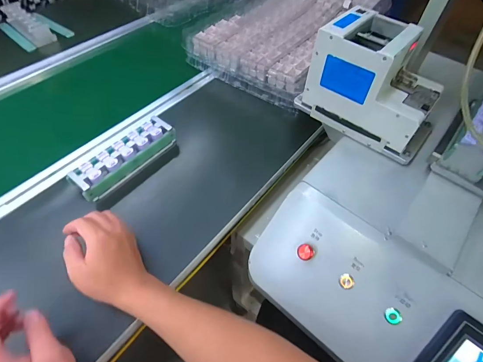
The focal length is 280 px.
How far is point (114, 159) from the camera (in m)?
0.495
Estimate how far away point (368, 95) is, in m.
0.414
